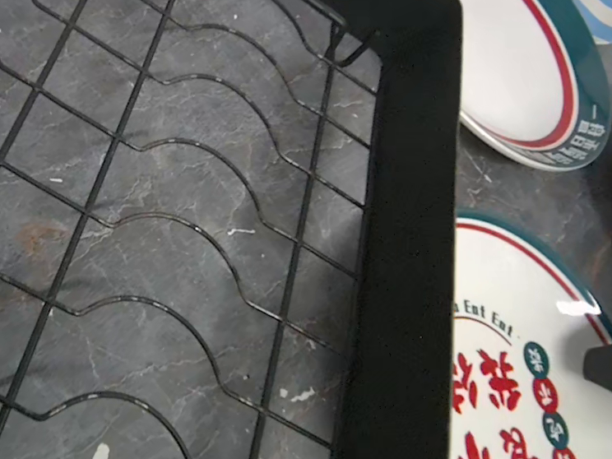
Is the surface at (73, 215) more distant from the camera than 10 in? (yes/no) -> no
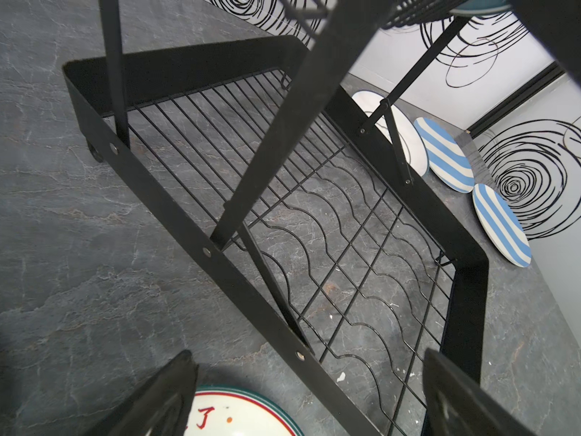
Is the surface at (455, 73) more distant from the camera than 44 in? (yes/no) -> no
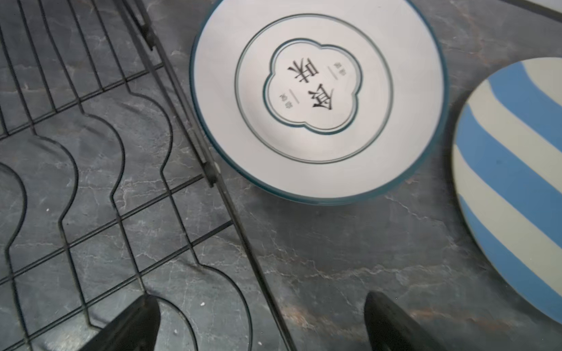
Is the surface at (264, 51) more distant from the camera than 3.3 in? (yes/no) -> yes
